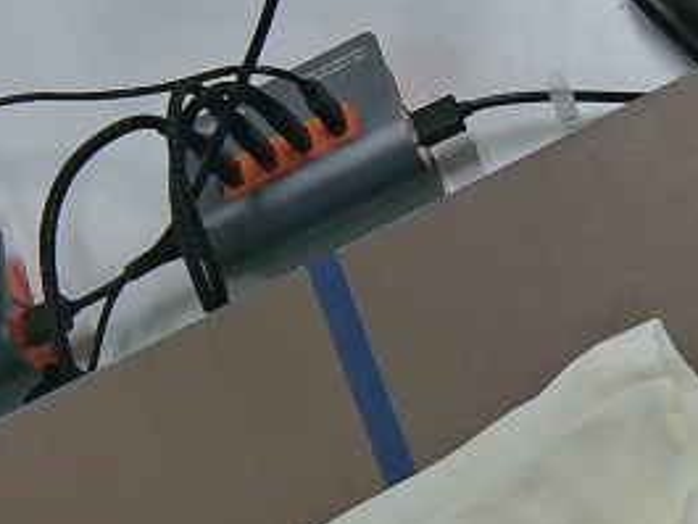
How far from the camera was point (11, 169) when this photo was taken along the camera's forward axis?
1.822ft

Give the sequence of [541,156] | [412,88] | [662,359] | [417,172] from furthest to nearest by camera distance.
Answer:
[412,88] > [417,172] > [541,156] > [662,359]

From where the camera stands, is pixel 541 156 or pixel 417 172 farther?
pixel 417 172

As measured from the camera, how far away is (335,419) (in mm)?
364

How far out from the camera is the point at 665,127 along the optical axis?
1.135 feet

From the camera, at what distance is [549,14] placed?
48.1 cm

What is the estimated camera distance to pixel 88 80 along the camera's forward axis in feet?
1.81

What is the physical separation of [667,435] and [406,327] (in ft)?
0.29

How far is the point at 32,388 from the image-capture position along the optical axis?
0.50 m

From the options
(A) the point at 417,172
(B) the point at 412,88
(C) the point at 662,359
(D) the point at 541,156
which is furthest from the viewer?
(B) the point at 412,88

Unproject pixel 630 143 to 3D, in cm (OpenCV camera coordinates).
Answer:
(8.2, -3.5, 34.9)

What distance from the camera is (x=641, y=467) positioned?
304mm

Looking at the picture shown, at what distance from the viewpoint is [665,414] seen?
310 mm

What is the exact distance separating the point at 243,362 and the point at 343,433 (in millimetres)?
39

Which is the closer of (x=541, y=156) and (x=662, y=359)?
(x=662, y=359)

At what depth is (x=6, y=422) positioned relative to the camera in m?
0.40

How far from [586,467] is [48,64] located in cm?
34.6

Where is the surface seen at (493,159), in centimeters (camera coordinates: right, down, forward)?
(5.6, -4.0, 47.5)

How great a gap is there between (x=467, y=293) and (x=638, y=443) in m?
0.08

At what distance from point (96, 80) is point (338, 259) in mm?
219

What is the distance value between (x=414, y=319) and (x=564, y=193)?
2.28 inches

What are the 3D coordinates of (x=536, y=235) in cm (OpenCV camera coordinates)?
(5.4, -0.8, 35.3)
